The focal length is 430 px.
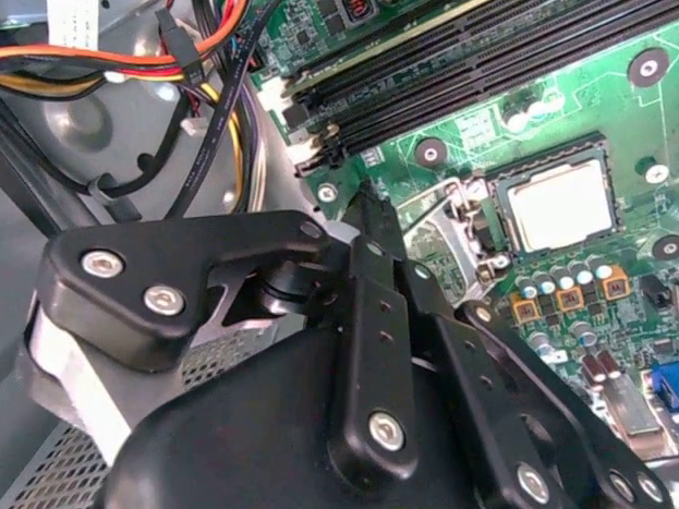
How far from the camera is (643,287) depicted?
0.186 metres

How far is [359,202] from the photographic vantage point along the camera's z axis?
0.507 feet

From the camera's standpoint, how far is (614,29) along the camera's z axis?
133 millimetres

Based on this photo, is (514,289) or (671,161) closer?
(671,161)

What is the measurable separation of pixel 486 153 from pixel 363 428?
0.430ft

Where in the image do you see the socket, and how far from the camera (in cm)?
(476, 233), 18.0 cm

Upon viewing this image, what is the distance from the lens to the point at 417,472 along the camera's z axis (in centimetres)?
6.8

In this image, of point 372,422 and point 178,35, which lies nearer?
point 372,422

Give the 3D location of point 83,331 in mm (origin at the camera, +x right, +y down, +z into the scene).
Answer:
(-41, 12, 68)

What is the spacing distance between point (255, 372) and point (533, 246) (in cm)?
14.1

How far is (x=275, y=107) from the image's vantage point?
14.4cm

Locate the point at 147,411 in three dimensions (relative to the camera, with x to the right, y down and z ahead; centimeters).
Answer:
(-2.9, 2.4, 6.5)

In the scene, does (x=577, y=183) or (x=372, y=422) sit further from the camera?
(x=577, y=183)

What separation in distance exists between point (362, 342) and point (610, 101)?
0.134 meters

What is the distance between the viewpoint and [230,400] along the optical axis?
6.4 cm

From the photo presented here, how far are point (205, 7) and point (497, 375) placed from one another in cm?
13.6

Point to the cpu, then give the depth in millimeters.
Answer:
(561, 204), 164 millimeters

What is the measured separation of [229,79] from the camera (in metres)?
0.144

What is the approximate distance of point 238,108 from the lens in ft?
0.509
